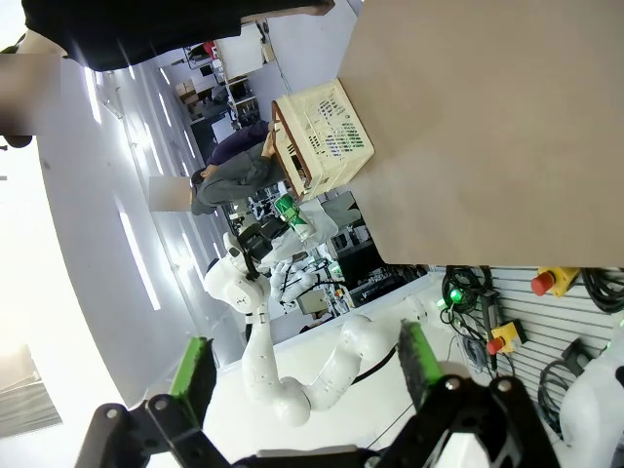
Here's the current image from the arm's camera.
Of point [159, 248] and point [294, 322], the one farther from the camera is point [294, 322].
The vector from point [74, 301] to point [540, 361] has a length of 2464mm.
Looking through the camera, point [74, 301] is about 1916mm away.
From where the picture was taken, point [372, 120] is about 877mm away.
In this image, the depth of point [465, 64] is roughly 453mm.
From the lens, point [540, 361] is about 746mm away.
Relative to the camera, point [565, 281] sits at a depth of 529mm.
